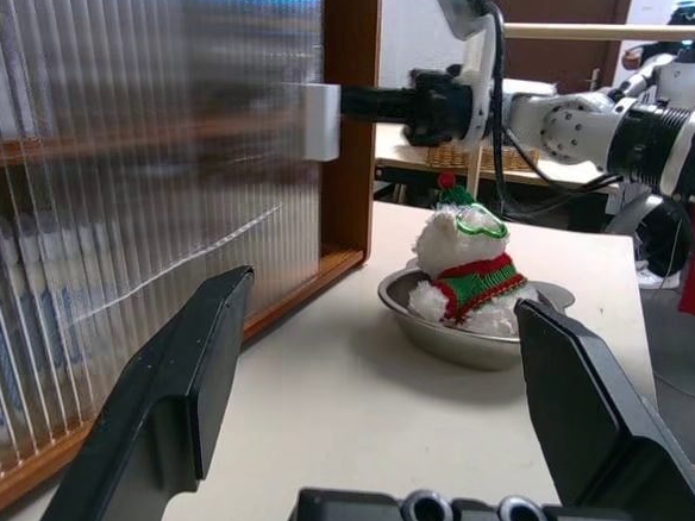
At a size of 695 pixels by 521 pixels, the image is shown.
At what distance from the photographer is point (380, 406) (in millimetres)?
304

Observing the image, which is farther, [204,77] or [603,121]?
[603,121]

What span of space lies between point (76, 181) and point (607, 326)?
41.0 cm

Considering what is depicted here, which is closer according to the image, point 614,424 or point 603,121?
point 614,424

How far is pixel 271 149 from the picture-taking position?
333 millimetres

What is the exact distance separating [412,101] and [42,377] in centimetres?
30.0

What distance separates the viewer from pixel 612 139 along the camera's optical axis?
1.122 ft

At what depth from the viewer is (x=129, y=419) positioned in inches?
2.50

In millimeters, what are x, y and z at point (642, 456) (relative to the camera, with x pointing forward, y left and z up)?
(67, -43, -29)

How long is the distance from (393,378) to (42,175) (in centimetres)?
24.0

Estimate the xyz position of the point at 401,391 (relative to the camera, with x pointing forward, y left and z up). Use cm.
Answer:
(31.8, -3.7, -8.9)

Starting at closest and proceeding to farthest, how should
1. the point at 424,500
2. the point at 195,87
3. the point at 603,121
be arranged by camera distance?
the point at 424,500 < the point at 195,87 < the point at 603,121

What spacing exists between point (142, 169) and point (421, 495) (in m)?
0.24

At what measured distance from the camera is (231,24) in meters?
0.28

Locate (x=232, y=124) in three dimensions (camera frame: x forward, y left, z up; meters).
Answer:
(0.295, 0.072, 0.085)

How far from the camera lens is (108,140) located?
230mm

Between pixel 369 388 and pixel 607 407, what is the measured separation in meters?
0.26

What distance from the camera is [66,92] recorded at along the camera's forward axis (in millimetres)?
208

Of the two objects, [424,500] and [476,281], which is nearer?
[424,500]

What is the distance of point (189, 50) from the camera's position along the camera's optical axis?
25.7cm

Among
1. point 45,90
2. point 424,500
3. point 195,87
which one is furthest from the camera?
point 195,87

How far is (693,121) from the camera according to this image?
12.19 inches

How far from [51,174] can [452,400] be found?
0.858 ft
